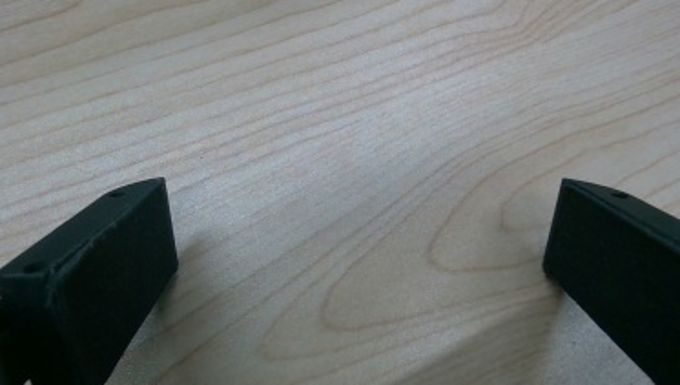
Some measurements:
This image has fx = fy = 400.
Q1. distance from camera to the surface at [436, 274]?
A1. 98 mm

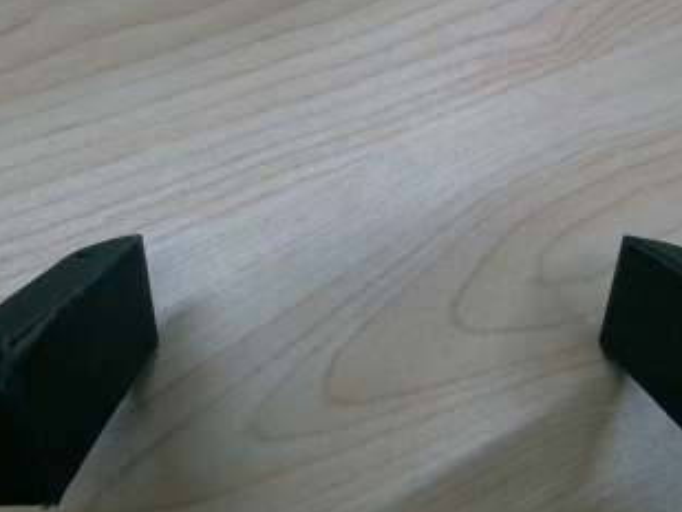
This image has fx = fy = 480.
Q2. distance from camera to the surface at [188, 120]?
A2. 122 mm

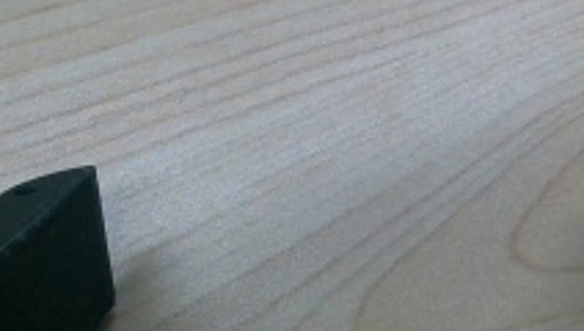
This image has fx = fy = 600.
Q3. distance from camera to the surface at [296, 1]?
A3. 128 mm

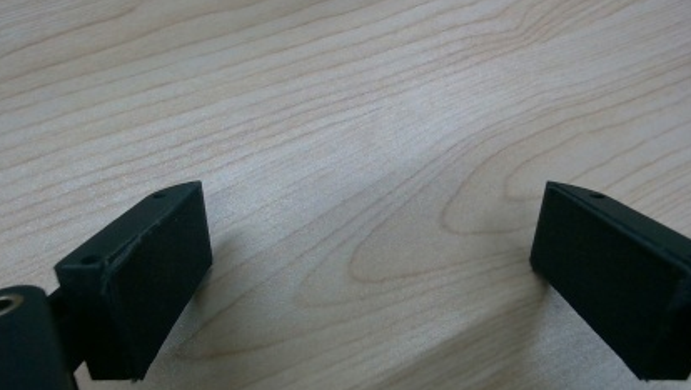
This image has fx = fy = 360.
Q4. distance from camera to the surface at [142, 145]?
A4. 114 mm

